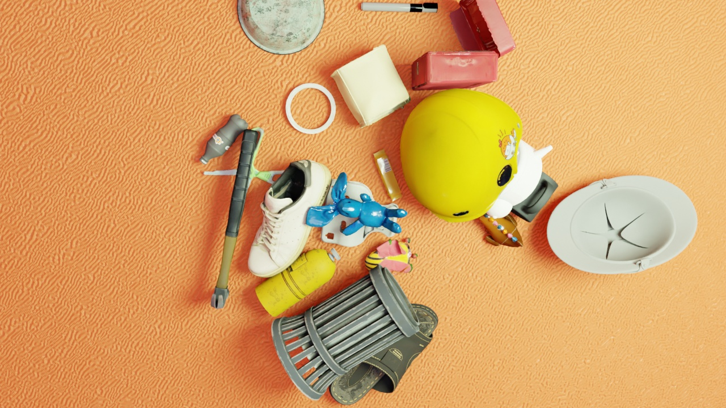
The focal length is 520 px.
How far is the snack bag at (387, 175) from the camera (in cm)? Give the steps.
Edges: (377, 151), (397, 199)
Real size parallel to the image plane ~ 10.0 cm
Apparent size = sqrt((397 - 377)**2 + (199 - 151)**2) = 52 px
Depth = focal length * real size / apparent size = 520 * 10.0 / 52 = 100.0 cm
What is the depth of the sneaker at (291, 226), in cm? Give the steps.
Edges: (311, 160), (259, 276)
Real size parallel to the image plane ~ 23.0 cm
Apparent size = sqrt((311 - 259)**2 + (276 - 160)**2) = 127 px
Depth = focal length * real size / apparent size = 520 * 23.0 / 127 = 94.2 cm
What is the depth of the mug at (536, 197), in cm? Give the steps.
Edges: (551, 178), (520, 217)
Real size parallel to the image plane ~ 9.5 cm
Apparent size = sqrt((551 - 520)**2 + (217 - 178)**2) = 50 px
Depth = focal length * real size / apparent size = 520 * 9.5 / 50 = 98.8 cm
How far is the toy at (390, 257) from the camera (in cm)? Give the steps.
Edges: (366, 256), (417, 255)
Real size parallel to the image plane ~ 9.8 cm
Apparent size = sqrt((417 - 366)**2 + (256 - 255)**2) = 51 px
Depth = focal length * real size / apparent size = 520 * 9.8 / 51 = 99.9 cm
